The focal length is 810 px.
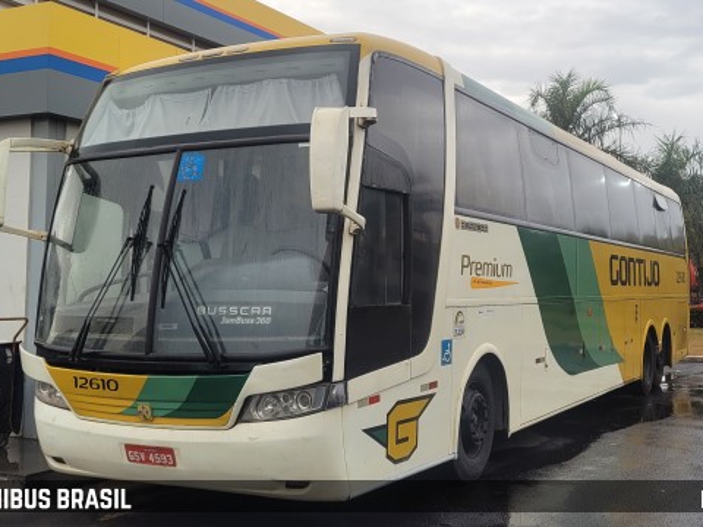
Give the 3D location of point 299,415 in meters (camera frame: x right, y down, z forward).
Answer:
(-0.31, 0.90, 4.82)

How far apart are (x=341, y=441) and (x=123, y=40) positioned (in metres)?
6.47

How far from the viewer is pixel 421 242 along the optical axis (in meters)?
5.93

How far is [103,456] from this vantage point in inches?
205

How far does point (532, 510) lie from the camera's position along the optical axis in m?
6.19

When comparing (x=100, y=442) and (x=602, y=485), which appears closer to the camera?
(x=100, y=442)

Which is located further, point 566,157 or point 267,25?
point 267,25

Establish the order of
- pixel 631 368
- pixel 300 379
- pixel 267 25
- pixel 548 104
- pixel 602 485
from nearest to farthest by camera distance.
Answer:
pixel 300 379, pixel 602 485, pixel 631 368, pixel 267 25, pixel 548 104

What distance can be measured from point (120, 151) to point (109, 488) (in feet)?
9.59

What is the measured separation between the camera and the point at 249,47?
232 inches

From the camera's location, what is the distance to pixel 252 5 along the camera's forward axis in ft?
52.1

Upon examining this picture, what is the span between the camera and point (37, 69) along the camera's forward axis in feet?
28.4

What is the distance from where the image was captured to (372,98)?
5.49 meters

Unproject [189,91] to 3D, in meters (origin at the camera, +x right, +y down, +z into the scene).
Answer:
(-1.16, -1.24, 5.83)

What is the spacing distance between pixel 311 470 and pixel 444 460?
1.67 metres

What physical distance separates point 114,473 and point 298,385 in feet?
4.69

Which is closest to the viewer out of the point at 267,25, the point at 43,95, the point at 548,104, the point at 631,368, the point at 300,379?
the point at 300,379

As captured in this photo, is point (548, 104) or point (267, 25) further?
point (548, 104)

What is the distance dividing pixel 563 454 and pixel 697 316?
2275 centimetres

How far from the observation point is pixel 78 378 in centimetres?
532

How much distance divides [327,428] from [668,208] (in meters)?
11.6

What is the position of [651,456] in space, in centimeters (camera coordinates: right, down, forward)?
(308, 198, 822)

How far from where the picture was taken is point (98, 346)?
17.3 ft
